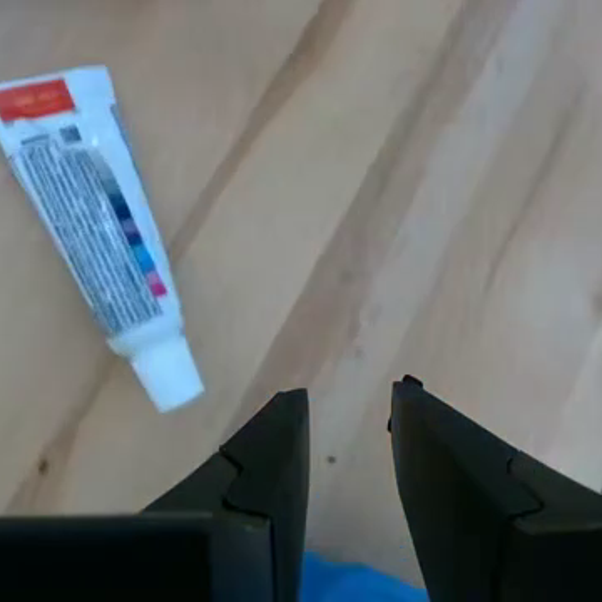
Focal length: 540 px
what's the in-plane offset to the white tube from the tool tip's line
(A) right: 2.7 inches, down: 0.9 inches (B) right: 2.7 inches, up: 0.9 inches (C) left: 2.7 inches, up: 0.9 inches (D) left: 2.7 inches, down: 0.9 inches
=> (C) left: 2.7 inches, up: 0.9 inches
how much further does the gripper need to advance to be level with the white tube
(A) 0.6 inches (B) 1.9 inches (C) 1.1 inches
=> (B) 1.9 inches
